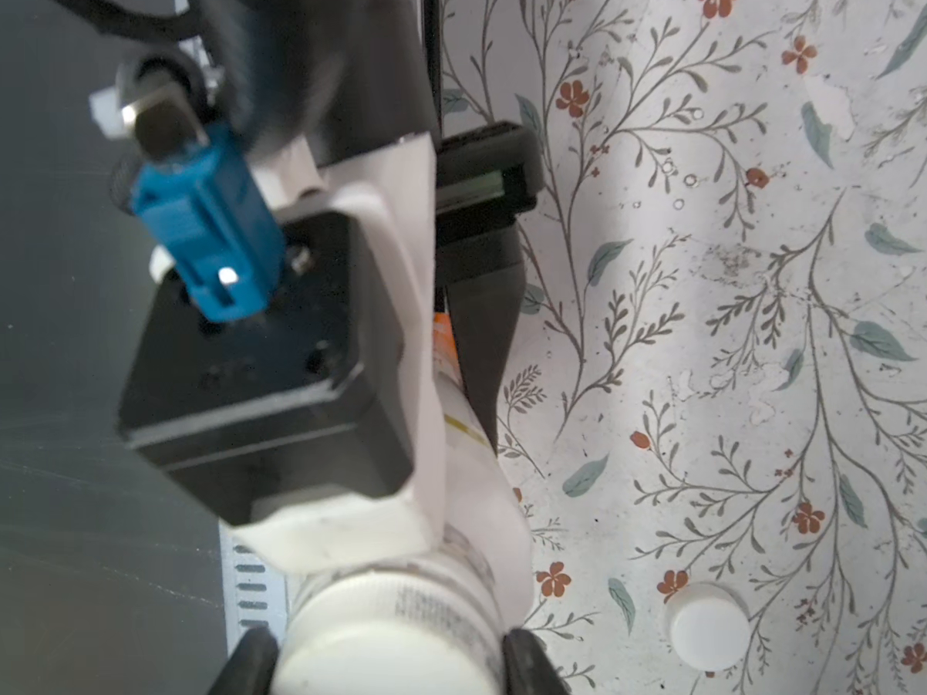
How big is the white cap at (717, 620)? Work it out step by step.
Physical size ≈ 4.0 cm
Edges: (671, 644), (743, 608)
Size in pixels = √((743 - 671)² + (644 - 608)²) = 80 px
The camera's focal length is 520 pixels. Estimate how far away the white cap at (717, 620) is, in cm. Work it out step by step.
Distance = focal length · physical size / size in pixels = 520 · 4.0 / 80 = 26.0 cm
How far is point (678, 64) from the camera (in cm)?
25.2
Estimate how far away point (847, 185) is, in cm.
24.9
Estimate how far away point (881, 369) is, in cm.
25.5
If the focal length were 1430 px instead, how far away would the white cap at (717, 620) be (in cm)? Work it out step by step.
Distance = focal length · physical size / size in pixels = 1430 · 4.0 / 80 = 71.5 cm
